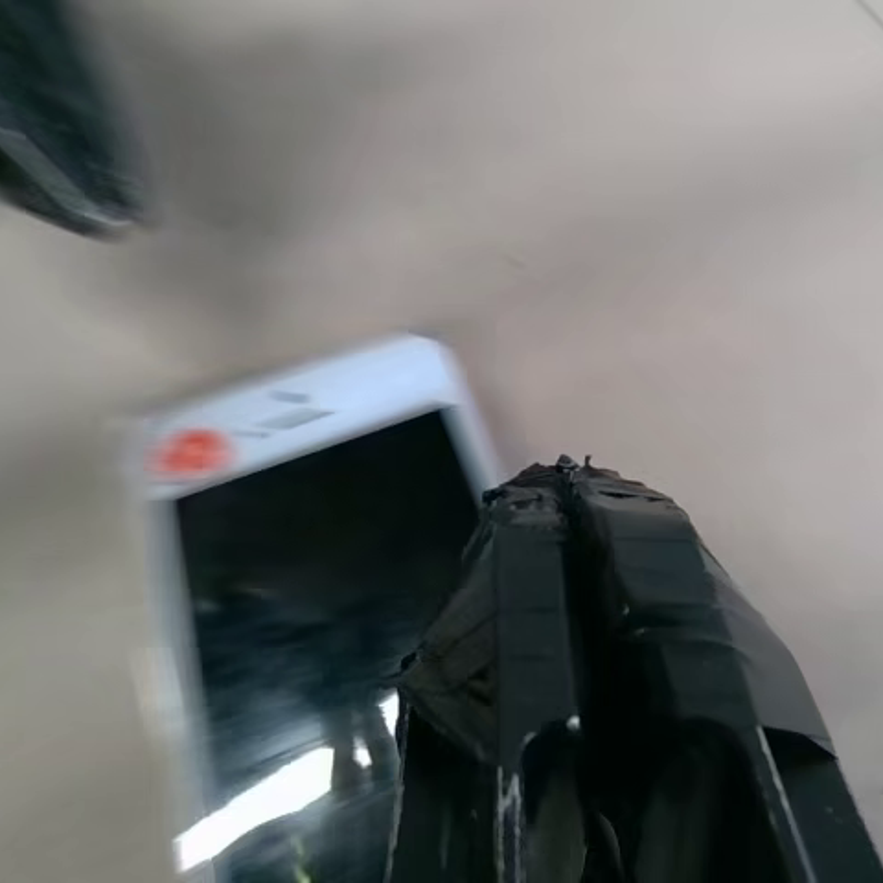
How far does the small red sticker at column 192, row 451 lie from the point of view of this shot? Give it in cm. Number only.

12.5

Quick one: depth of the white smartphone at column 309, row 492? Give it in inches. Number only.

4.9

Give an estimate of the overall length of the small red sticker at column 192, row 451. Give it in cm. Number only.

1.3

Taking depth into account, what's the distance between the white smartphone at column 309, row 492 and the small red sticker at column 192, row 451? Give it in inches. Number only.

0.9

